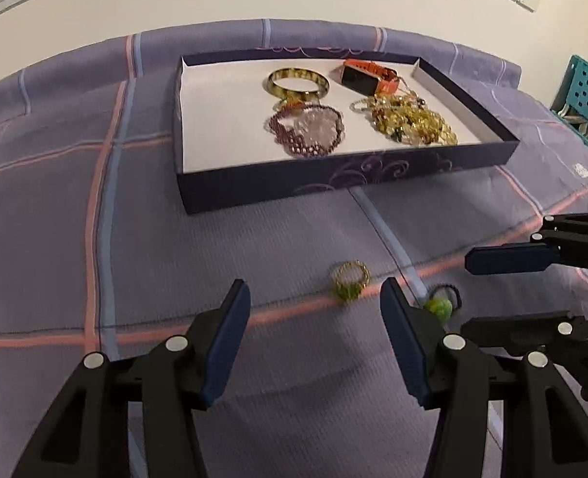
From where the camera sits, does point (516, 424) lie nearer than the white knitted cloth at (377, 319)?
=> I can't tell, because I don't see any white knitted cloth.
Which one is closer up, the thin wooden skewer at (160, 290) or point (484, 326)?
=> I don't see any thin wooden skewer in this image.
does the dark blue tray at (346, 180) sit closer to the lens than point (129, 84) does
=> Yes
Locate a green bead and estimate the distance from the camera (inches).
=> (441, 303), 5.5 in
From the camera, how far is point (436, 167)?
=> 8.1 in
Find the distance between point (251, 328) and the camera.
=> 5.2 in
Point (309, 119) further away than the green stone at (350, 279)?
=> Yes
